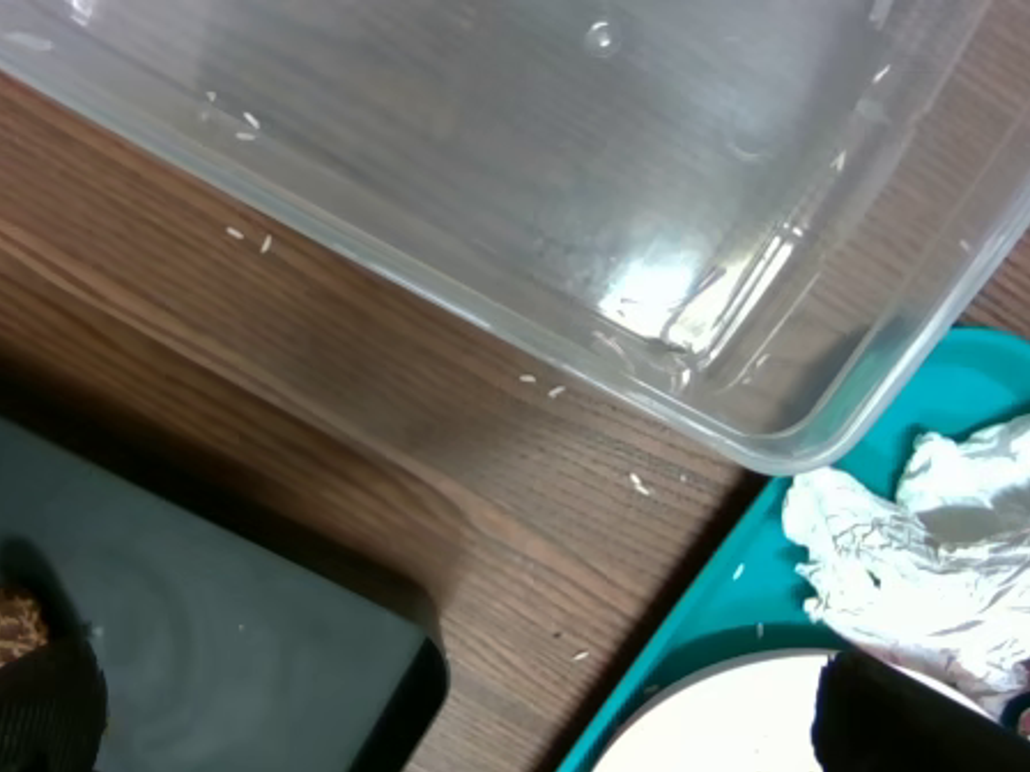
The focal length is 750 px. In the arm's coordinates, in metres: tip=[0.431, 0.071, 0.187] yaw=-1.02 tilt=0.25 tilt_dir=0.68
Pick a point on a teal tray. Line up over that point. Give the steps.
Teal tray: at (989, 377)
Where the gripper would land: (474, 398)
Error right in the image ≈ 0.184 m
Error up in the image ≈ 0.014 m
Image right, in the arm's axes = (cos(yaw), sin(yaw)) = (cos(-1.02), sin(-1.02)) = (0.523, -0.852)
Image up, in the arm's axes = (-sin(yaw), cos(yaw)) = (0.852, 0.523)
Move = error right · image right + error up · image up = 0.184 · (0.523, -0.852) + 0.014 · (0.852, 0.523) = (0.108, -0.149) m
New position = tip + move = (0.431, 0.071) + (0.108, -0.149) = (0.539, -0.078) m
Distance to move = √(0.108² + (-0.149)²) = 0.184 m
Lined up to begin with (within 0.02 m)? 0.184 ≥ 0.02, so no
